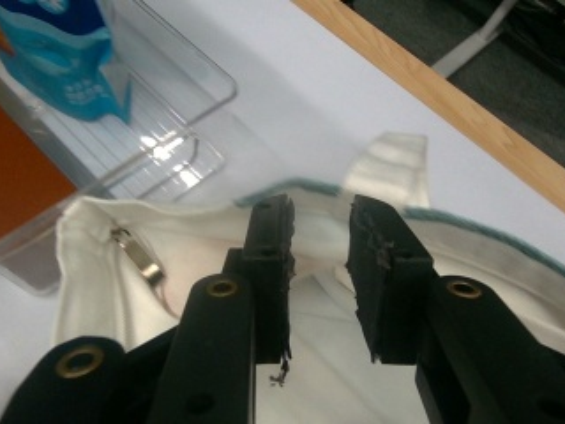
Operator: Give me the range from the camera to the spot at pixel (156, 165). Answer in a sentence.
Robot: I'd estimate 10.9 inches.
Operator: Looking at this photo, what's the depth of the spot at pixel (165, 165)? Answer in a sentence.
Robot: The camera is 11.0 inches from the spot at pixel (165, 165).
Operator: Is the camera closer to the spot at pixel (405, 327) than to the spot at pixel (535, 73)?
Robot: Yes.
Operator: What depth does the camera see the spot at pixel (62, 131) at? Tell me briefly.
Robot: Looks like 10.8 inches.
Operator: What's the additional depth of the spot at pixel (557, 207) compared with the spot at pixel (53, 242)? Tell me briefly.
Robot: 5.7 inches farther.
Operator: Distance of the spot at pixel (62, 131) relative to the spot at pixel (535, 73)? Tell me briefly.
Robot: 69.1 inches or so.
